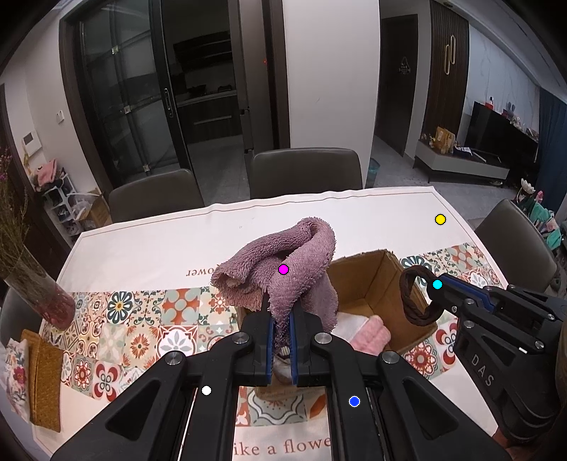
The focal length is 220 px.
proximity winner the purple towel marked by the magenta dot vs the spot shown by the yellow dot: purple towel marked by the magenta dot
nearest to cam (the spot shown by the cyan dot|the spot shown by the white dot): spot shown by the white dot
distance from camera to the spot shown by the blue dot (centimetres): 4.5
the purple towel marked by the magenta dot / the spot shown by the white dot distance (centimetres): 7.0
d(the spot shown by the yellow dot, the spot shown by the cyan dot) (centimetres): 60.1
